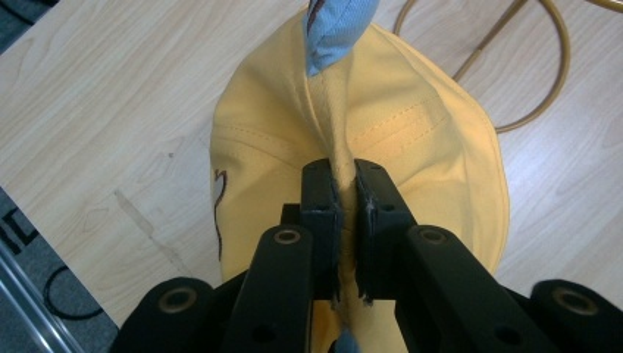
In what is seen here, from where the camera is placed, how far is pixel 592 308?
56 mm

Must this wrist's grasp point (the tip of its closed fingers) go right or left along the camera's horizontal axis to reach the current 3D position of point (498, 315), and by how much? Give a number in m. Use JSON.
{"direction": "right", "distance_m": 0.021}

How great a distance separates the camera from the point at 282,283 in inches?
2.36

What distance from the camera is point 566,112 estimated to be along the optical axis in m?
0.288

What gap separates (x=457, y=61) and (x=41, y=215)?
42.8cm

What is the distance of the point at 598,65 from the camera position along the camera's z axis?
0.289 meters

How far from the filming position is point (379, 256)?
82mm

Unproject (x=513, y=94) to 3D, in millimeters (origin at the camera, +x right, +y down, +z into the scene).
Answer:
(186, -76, 292)

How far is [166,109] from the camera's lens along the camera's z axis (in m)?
0.312

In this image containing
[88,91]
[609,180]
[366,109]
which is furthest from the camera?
[88,91]

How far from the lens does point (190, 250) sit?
29.9 cm

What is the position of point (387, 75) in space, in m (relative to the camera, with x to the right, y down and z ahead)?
(0.035, -0.047, 0.147)

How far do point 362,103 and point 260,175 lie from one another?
5.3 centimetres

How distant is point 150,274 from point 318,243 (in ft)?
0.907

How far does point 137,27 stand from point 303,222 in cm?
33.8

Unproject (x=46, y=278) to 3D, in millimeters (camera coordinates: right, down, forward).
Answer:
(-813, 312, 969)

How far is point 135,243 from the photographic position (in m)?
0.303

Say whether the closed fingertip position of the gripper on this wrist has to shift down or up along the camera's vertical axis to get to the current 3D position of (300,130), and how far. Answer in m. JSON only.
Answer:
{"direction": "up", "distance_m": 0.026}

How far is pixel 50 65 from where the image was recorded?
1.059 feet

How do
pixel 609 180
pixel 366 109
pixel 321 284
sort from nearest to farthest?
pixel 321 284 → pixel 366 109 → pixel 609 180

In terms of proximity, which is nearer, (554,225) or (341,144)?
(341,144)

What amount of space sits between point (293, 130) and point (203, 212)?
201 mm

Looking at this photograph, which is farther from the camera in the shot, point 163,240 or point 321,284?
point 163,240

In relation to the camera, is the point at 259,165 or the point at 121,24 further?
the point at 121,24

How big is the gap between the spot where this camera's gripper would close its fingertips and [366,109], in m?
0.043

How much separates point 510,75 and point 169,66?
1.072 feet

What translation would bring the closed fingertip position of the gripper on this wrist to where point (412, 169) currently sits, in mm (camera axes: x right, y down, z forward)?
(33, -10, 21)
